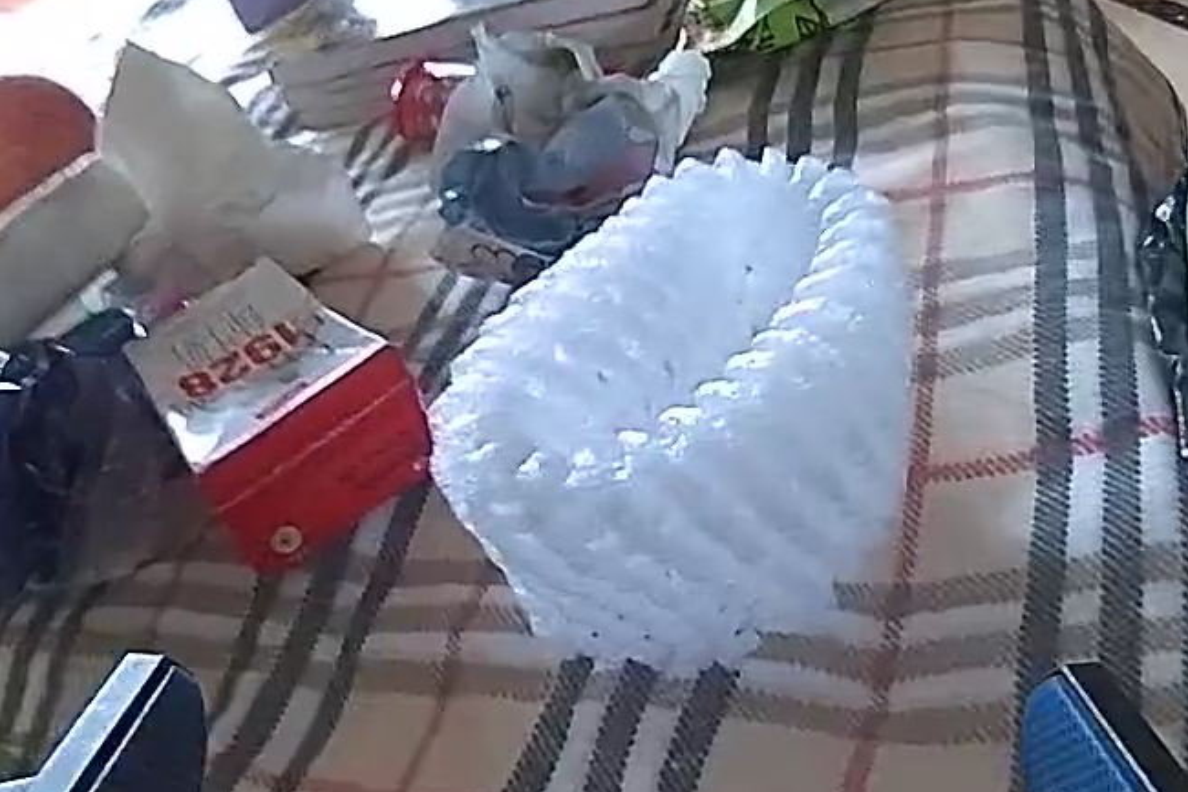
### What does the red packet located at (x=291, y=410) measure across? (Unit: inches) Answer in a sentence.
The span of the red packet located at (x=291, y=410) from edge to edge is 1.8 in.

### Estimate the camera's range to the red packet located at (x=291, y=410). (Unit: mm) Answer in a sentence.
From where the picture was taken, the red packet located at (x=291, y=410) is about 216 mm away.

